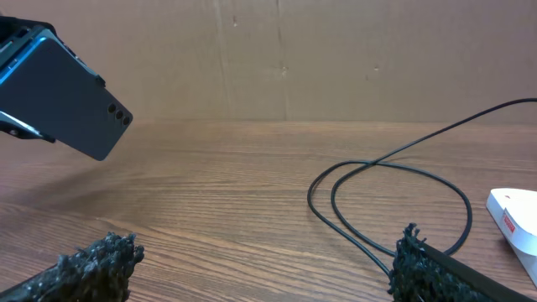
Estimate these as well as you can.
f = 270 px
Input: How far does the TCP still need to travel forward to reach the level of the long white power strip? Round it.
Output: roughly 5 inches
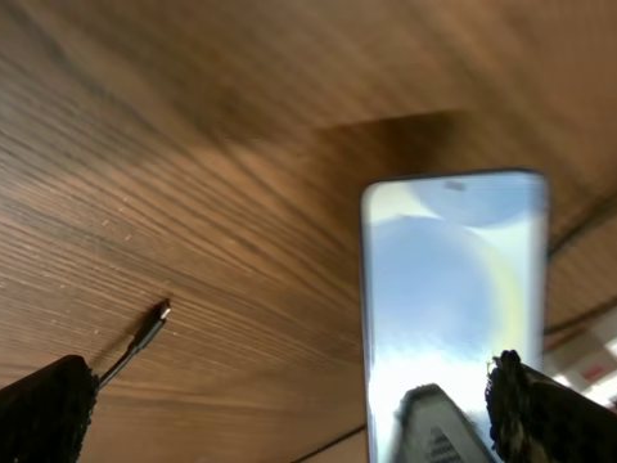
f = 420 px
Input: How far does the TCP still need to travel forward to reach the level of the phone at pixel (455, 259)? Round it.
Output: roughly 3 inches
